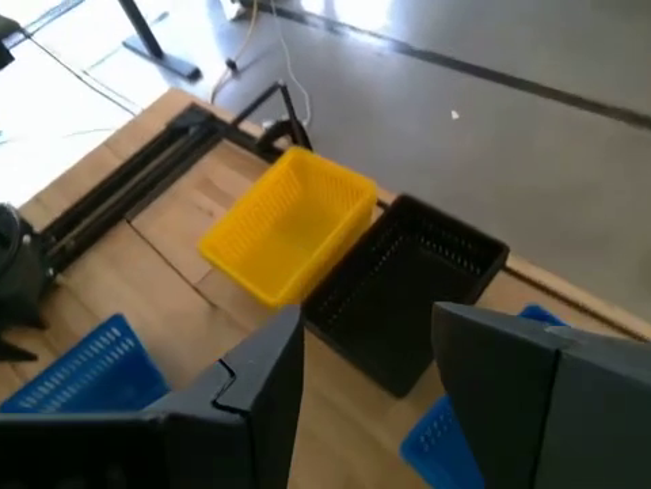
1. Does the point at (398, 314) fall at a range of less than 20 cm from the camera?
No
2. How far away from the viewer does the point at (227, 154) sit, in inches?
26.4 in
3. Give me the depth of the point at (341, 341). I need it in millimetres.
441 mm
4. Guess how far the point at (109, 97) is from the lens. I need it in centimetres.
243.0 cm
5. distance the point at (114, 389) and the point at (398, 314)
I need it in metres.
0.325 m
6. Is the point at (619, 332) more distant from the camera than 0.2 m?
Yes
